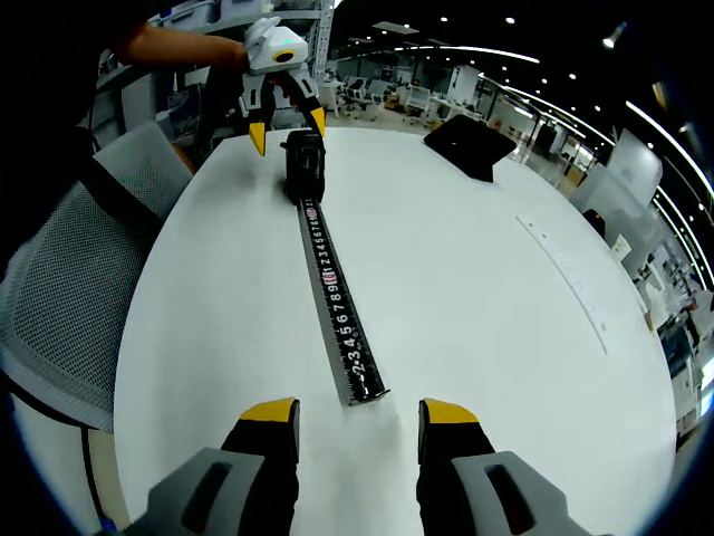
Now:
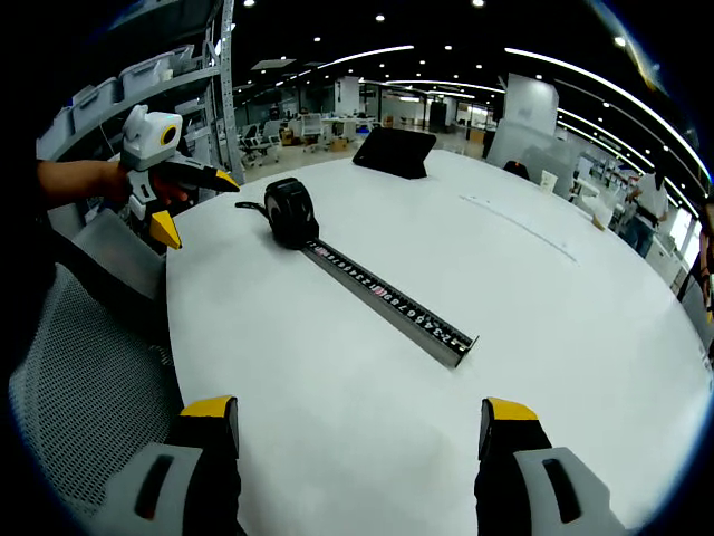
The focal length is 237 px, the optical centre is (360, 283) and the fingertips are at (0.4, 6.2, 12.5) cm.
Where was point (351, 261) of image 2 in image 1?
[328, 235]
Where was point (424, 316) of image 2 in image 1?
[353, 329]
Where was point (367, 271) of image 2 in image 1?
[334, 251]
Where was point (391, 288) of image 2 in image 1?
[342, 280]
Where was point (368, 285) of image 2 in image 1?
[324, 266]
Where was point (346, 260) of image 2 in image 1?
[324, 231]
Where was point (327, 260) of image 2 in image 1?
[307, 225]
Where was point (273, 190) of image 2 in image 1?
[293, 138]
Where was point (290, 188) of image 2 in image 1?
[314, 140]
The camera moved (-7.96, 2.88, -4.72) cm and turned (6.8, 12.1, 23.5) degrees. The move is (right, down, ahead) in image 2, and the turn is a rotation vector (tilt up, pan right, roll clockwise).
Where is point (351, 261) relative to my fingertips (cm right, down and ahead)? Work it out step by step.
Same point in image 1: (328, 235)
Lens distortion: small
Without the rotation = (328, 235) rotated by (-6.8, -12.1, -23.5) degrees = (265, 289)
Shift in x = 265 − 351 = -86 px
Pixels from centre = 265 − 360 = -95 px
Depth = (focal length × move right − pixels from centre × move ahead) / shift = (237 × (-7.96) − (-95) × (-4.72)) / (-86) = (-1886.52 − 448.4) / (-86) = -2334.92 / (-86) = 27.2 cm
Right of the camera = (x − centre x) × depth / focal length = (351 − 360) × 27.2 / 237 = -1.0 cm
Down from the camera = (y − centre y) × depth / focal length = (261 − 283) × 27.2 / 237 = -2.5 cm
Offset = (right, down, depth) − fingertips = (-1.0, -2.5, 27.2) − (0.4, 6.2, 12.5) = (-1.4, -8.7, 14.7) cm
Between the fingers? no
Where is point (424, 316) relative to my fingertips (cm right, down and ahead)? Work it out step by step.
Same point in image 1: (353, 329)
Lens distortion: small
Without the rotation = (353, 329) rotated by (-6.8, -12.1, -23.5) degrees = (328, 369)
Shift in x = 328 − 424 = -96 px
Pixels from centre = 328 − 360 = -32 px
Depth = (focal length × move right − pixels from centre × move ahead) / shift = (237 × (-7.96) − (-32) × (-4.72)) / (-96) = (-1886.52 − 151.04) / (-96) = -2037.56 / (-96) = 21.2 cm
Right of the camera ≈ 6.0 cm
Down from the camera ≈ 3.1 cm
Offset = (right, down, depth) − fingertips = (6.0, 3.1, 21.2) − (0.4, 6.2, 12.5) = (5.6, -3.1, 8.7) cm
Between the fingers? no
